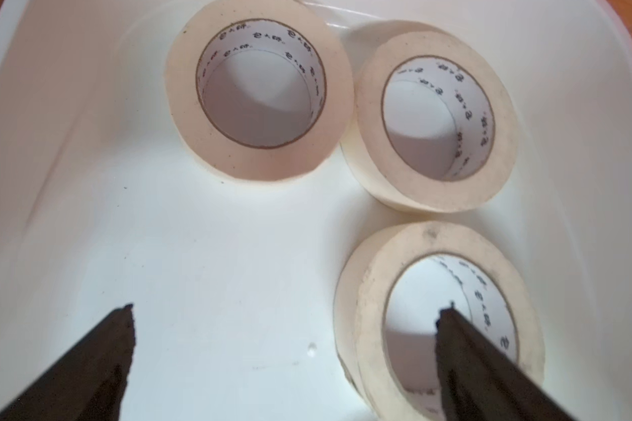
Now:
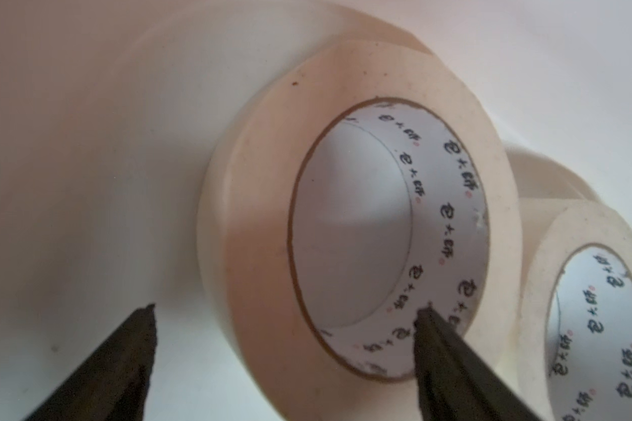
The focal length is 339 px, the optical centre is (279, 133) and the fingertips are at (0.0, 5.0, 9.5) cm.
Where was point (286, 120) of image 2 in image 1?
[186, 49]
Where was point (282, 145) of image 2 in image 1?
[187, 60]
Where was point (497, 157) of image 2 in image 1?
[322, 30]
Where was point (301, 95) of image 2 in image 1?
[189, 35]
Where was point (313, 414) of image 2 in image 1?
[230, 165]
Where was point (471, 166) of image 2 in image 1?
[303, 38]
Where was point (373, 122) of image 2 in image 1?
[256, 41]
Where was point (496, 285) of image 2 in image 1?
[334, 93]
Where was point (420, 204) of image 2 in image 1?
[306, 77]
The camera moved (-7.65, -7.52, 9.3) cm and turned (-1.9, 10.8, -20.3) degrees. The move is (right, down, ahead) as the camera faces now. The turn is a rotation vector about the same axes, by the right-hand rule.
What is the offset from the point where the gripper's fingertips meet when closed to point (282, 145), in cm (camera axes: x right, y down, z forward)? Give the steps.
Match in image 1: (187, 60)
Lens distortion: small
With the camera's turn undone = (187, 60) rotated by (1.9, -10.8, 20.3) degrees = (151, 2)
Shift in y = 2 − 145 = -143 px
Pixels from centre = 2 − 133 = -131 px
Depth = (focal length × move down − pixels from centre × move ahead) / shift = (339 × (-7.52) − (-131) × 9.3) / (-143) = (-2549.28 − (-1218.3)) / (-143) = -1330.98 / (-143) = 9.3 cm
Right of the camera = (x − centre x) × depth / focal length = (282 − 279) × 9.3 / 339 = 0.1 cm
Down from the camera = (y − centre y) × depth / focal length = (145 − 133) × 9.3 / 339 = 0.3 cm
Offset = (right, down, depth) − fingertips = (0.1, 0.3, 9.3) − (0.0, 5.0, 9.5) = (0.1, -4.7, -0.2) cm
If I closed now, would that point be between the fingertips? no
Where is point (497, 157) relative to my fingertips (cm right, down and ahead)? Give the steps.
Match in image 1: (322, 30)
Lens distortion: small
With the camera's turn undone = (322, 30) rotated by (1.9, -10.8, 20.3) degrees = (294, 30)
Shift in x = 294 − 497 = -203 px
Pixels from centre = 294 − 279 = 15 px
Depth = (focal length × move right − pixels from centre × move ahead) / shift = (339 × (-7.65) − 15 × 9.3) / (-203) = (-2593.35 − 139.5) / (-203) = -2732.85 / (-203) = 13.5 cm
Right of the camera = (x − centre x) × depth / focal length = (497 − 279) × 13.5 / 339 = 8.7 cm
Down from the camera = (y − centre y) × depth / focal length = (157 − 133) × 13.5 / 339 = 1.0 cm
Offset = (right, down, depth) − fingertips = (8.7, 1.0, 13.5) − (0.0, 5.0, 9.5) = (8.7, -4.0, 4.0) cm
If I closed now, would that point be between the fingertips? no
